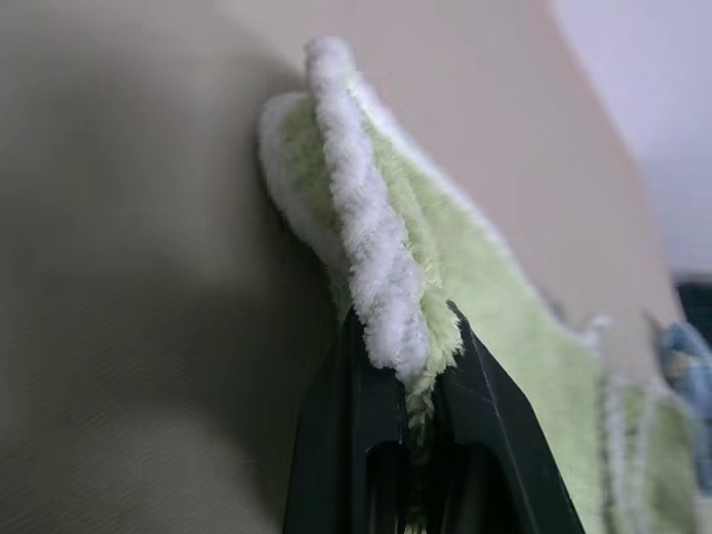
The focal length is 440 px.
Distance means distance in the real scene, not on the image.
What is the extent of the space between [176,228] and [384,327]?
49 mm

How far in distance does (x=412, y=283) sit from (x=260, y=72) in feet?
0.26

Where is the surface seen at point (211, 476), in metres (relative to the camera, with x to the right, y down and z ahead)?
(-0.027, 0.038, 0.081)

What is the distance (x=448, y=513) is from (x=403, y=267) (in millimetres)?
36

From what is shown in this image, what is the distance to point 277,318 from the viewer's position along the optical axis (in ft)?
0.32

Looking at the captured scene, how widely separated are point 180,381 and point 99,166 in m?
0.04

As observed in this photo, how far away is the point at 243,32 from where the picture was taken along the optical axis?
11.6 centimetres

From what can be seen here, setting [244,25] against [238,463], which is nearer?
[238,463]

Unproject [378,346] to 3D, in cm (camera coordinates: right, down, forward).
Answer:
(0.3, 1.1, 6.5)

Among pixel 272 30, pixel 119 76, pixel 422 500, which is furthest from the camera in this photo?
pixel 272 30

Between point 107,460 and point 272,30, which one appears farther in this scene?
point 272,30

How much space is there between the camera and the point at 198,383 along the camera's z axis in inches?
3.31

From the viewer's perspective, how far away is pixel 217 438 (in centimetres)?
8.4

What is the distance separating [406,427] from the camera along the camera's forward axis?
0.06 meters

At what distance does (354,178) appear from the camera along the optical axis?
0.08 m

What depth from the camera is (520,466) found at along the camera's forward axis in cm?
5.8

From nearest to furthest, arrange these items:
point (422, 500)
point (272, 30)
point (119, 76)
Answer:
point (422, 500) → point (119, 76) → point (272, 30)

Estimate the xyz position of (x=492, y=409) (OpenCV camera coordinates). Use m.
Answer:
(0.020, 0.020, 0.063)

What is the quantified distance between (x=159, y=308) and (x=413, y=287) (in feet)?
0.16

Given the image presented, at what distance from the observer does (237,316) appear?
0.09m

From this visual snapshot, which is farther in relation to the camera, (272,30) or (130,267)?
(272,30)

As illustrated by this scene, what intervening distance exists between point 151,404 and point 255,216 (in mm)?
45

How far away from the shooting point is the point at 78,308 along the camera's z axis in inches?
2.92
